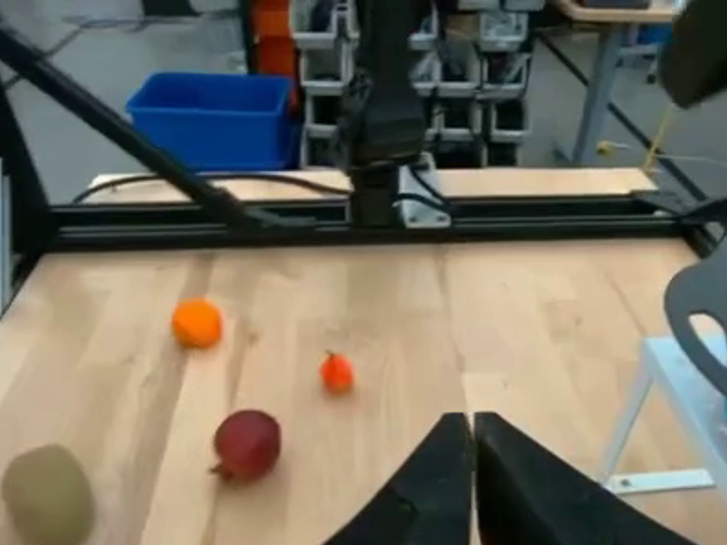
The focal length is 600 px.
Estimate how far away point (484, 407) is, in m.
0.492
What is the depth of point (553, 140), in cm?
285.8
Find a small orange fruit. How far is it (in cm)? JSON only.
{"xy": [196, 323], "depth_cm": 52.4}
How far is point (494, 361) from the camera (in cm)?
53.3
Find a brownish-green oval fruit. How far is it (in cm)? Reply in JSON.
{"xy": [48, 499], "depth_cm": 36.4}
